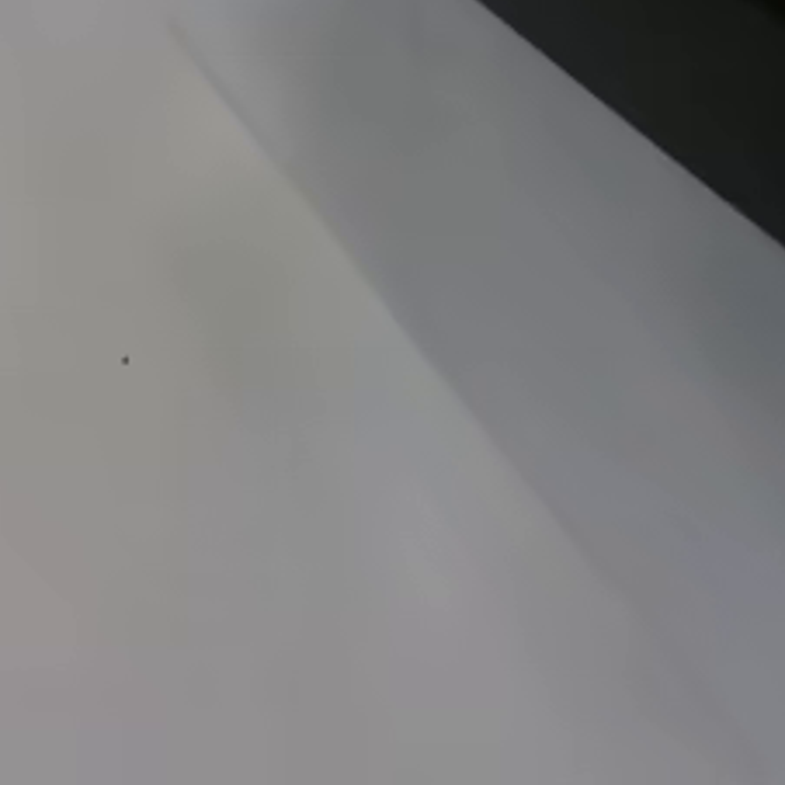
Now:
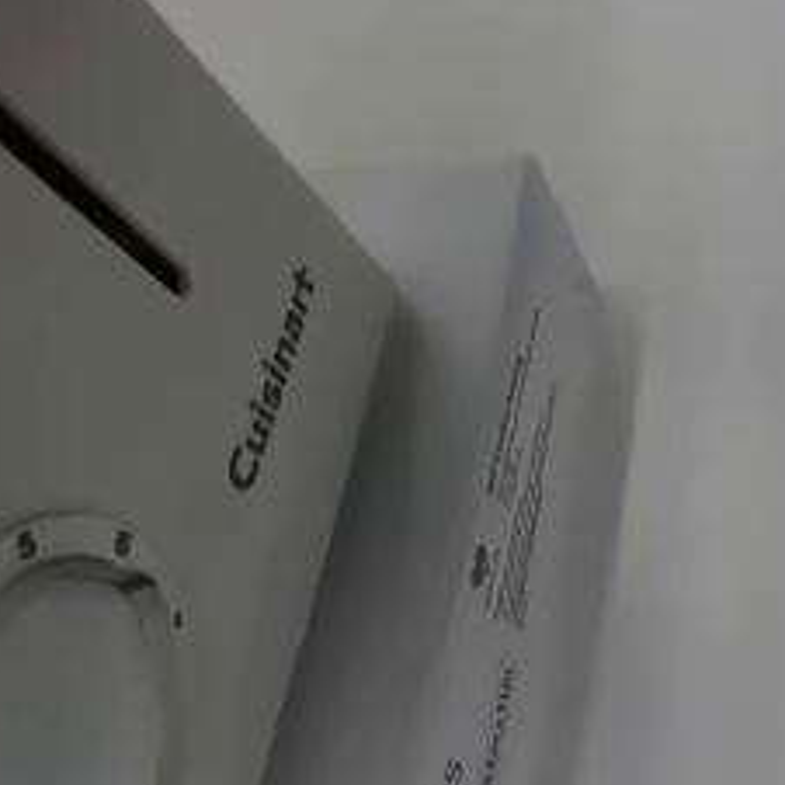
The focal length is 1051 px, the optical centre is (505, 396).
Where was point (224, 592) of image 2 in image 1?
out of view
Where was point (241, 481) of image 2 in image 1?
out of view
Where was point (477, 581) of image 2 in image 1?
out of view
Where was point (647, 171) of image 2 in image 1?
out of view
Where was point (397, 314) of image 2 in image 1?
out of view
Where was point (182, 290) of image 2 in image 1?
out of view
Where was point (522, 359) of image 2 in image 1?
out of view
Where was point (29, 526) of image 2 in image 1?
out of view
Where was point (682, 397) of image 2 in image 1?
out of view
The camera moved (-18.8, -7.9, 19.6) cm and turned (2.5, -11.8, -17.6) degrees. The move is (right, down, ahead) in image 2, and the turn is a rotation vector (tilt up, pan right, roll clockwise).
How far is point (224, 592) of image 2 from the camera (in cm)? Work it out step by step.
In image 1: out of view, so can't triangulate
Estimated depth ≈ 17.3 cm
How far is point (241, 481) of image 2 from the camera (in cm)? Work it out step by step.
In image 1: out of view, so can't triangulate
Estimated depth ≈ 17.8 cm
